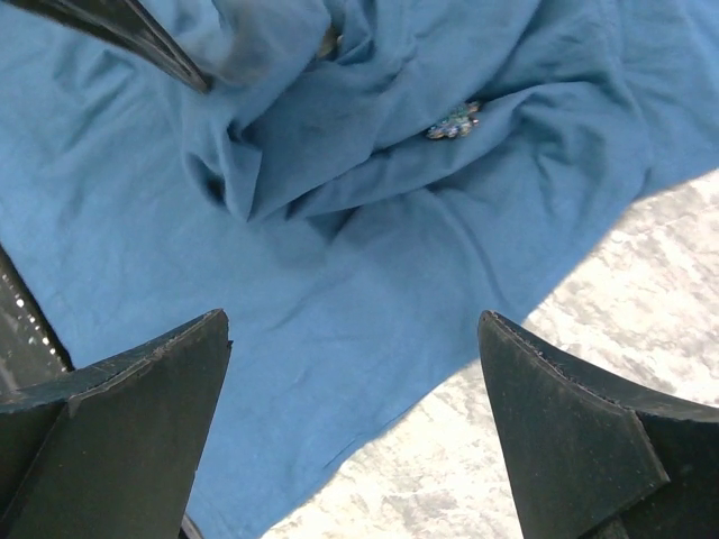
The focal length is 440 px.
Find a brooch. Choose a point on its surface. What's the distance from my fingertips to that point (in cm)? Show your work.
Where the fingertips would meet: pixel (352, 322), depth ≈ 14.9 cm
Brooch: pixel (457, 124), depth ≈ 28.3 cm
Ahead = object depth − fingertip depth = 28.3 − 14.9 = 13.4 cm
Right of the fingertips ≈ 6.3 cm
Down from the fingertips ≈ -11.0 cm
Straight-line distance = √(ahead² + right² + down²) = √(13.4² + 6.3² + (-11.0)²) = 18.4 cm
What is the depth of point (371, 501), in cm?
31.1
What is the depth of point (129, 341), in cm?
33.1
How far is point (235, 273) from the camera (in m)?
0.323
